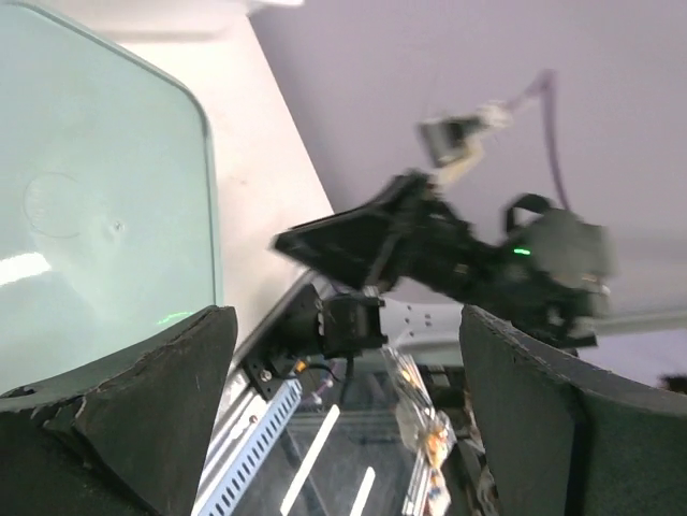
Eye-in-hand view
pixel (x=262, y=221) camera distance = 608mm.
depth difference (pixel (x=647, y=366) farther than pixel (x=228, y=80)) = 178mm.
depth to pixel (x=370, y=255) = 311mm.
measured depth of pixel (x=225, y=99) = 591mm.
